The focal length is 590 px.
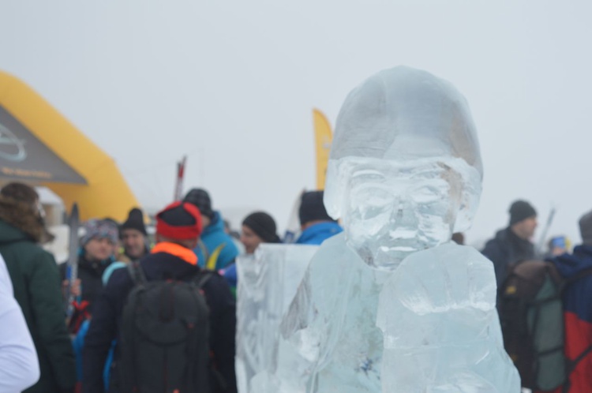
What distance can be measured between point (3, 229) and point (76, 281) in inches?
55.4

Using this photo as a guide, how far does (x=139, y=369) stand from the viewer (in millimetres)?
2459

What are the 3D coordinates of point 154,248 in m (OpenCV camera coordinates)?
(-0.68, 0.25, 2.84)

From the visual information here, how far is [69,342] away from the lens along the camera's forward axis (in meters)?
3.11

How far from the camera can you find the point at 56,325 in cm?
303

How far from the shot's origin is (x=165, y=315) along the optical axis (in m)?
2.47

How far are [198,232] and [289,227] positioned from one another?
3944 millimetres

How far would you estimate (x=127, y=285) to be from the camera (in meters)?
2.74

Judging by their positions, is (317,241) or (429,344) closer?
(429,344)

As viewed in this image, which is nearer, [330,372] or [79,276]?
[330,372]

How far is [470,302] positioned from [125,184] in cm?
890

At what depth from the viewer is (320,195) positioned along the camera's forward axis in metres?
3.38

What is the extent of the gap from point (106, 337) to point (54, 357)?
464 millimetres

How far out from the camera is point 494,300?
47.0 inches

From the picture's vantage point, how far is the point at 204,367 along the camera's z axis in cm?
257

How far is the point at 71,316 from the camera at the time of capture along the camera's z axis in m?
3.92

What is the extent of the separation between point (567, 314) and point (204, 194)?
98.4 inches

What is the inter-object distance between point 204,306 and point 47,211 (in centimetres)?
1694

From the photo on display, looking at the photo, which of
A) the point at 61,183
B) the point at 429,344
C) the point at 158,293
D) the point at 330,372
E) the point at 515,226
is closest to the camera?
the point at 429,344

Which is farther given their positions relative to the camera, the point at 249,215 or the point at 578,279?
the point at 249,215

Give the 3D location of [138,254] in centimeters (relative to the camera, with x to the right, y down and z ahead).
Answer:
(-116, 43, 437)

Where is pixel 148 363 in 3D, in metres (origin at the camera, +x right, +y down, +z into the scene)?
(-0.61, 0.69, 2.44)

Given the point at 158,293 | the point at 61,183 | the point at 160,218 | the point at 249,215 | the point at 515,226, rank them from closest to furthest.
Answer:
1. the point at 158,293
2. the point at 160,218
3. the point at 249,215
4. the point at 515,226
5. the point at 61,183
